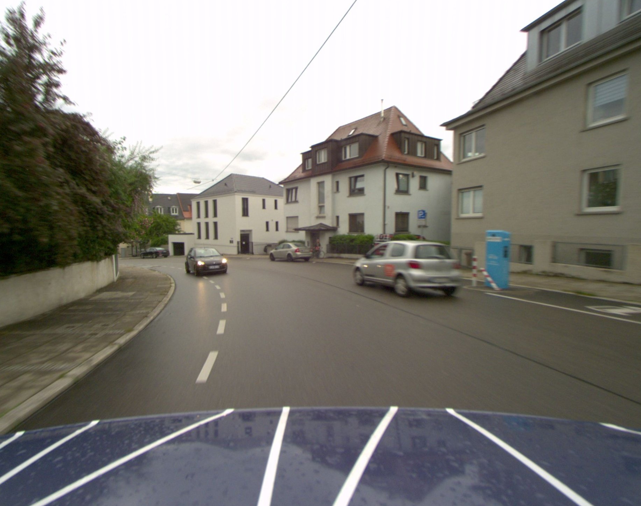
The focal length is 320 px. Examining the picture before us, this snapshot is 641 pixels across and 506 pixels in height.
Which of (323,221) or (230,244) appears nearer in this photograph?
(323,221)

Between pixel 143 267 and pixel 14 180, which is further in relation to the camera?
pixel 143 267

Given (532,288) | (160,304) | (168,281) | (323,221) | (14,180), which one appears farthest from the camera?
(323,221)

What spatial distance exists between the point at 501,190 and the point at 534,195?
168 cm

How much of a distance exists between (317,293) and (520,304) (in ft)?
17.2

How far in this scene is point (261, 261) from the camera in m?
26.0

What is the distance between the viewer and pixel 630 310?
26.7ft

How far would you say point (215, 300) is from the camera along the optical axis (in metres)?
9.55

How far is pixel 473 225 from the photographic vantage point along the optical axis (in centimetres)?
1761

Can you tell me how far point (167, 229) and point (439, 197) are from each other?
40.2 m

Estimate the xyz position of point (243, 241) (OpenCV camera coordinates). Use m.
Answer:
(-9.51, -1.42, 37.52)

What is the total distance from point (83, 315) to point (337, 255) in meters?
20.7

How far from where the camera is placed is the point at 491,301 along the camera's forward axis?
409 inches

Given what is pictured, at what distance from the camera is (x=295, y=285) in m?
11.6

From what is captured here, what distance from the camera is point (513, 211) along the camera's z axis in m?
15.4

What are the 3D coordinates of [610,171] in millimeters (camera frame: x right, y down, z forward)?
(9665, -2756, 11892)

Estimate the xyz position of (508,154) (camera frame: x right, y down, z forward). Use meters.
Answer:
(8.39, -4.47, 15.40)

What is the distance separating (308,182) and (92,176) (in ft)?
82.6

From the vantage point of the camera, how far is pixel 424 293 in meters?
7.67

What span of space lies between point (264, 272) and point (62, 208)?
37.5 feet

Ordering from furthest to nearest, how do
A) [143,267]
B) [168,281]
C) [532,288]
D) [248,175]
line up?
[248,175]
[143,267]
[168,281]
[532,288]

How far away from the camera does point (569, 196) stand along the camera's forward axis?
1304cm

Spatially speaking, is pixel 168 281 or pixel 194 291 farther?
pixel 168 281
